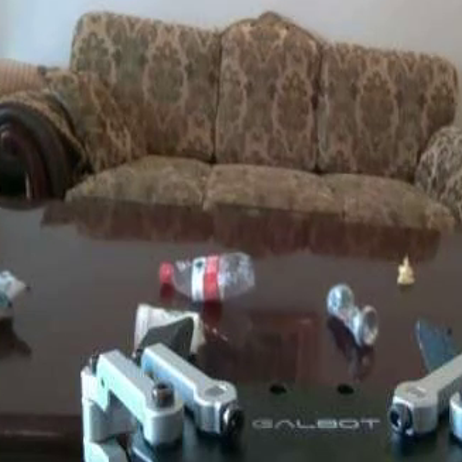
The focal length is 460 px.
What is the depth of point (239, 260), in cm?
94.2
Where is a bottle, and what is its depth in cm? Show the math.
Position in the image: (205, 276)
Edge pixels: (161, 286), (254, 272)
Size in pixels = sqrt((254 - 161)^2 + (286 - 272)^2) = 94 px
True size: about 20.5 cm
Depth = focal length * true size / size in pixels = 460 * 20.5 / 94 = 100.3 cm
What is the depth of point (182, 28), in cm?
239.1
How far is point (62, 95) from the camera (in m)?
1.91
